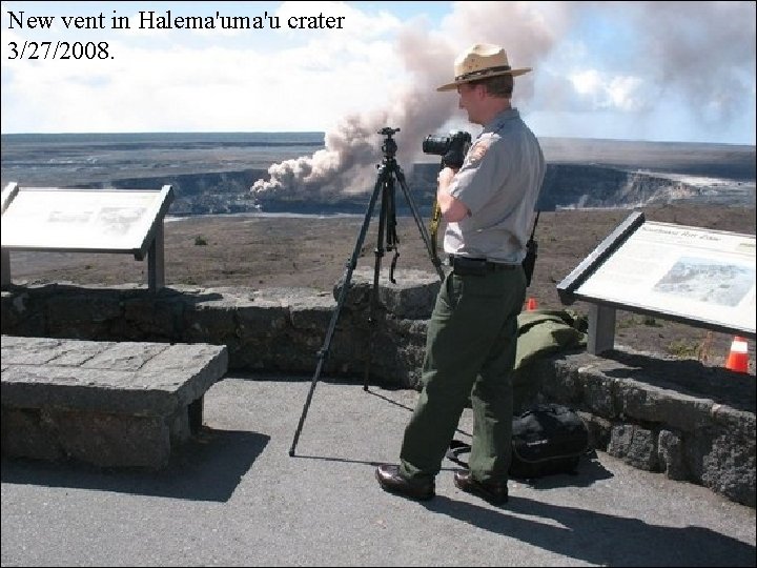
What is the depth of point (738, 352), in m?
6.414
